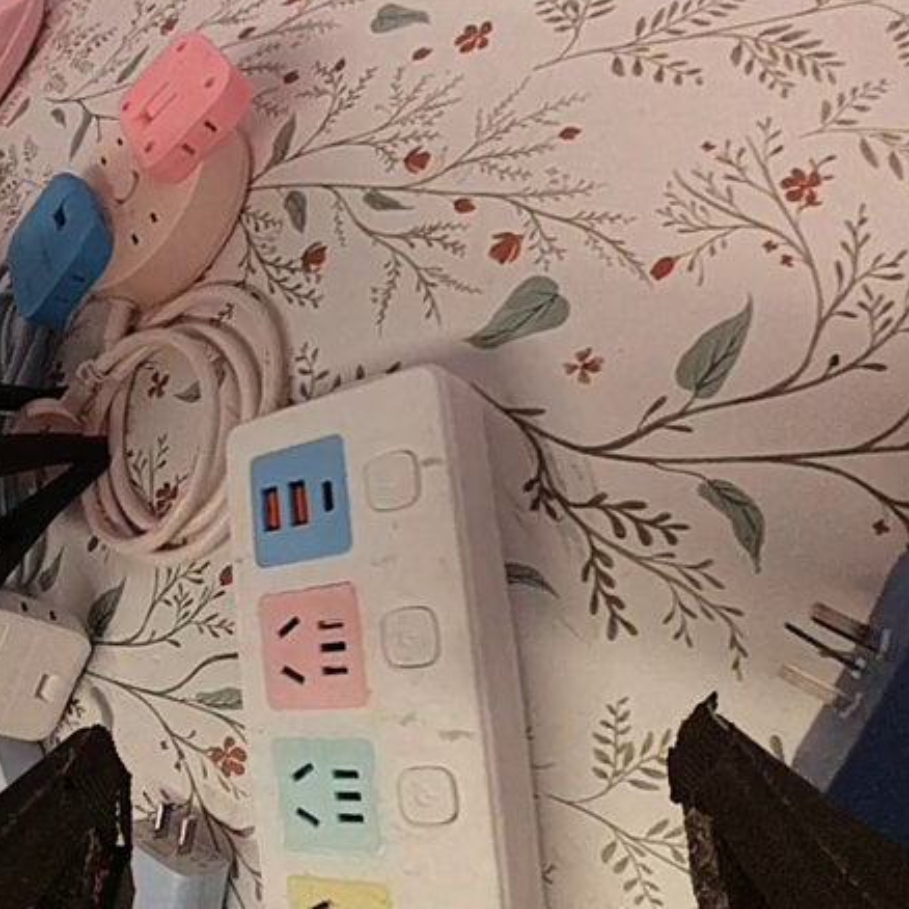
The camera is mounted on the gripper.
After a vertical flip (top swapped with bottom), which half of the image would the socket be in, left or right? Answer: left
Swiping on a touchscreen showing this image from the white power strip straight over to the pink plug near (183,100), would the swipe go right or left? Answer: left
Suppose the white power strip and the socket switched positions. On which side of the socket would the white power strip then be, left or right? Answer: left
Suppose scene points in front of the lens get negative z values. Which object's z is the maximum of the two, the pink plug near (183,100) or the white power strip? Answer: the white power strip
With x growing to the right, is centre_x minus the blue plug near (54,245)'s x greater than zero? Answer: yes
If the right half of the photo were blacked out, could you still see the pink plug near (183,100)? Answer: yes
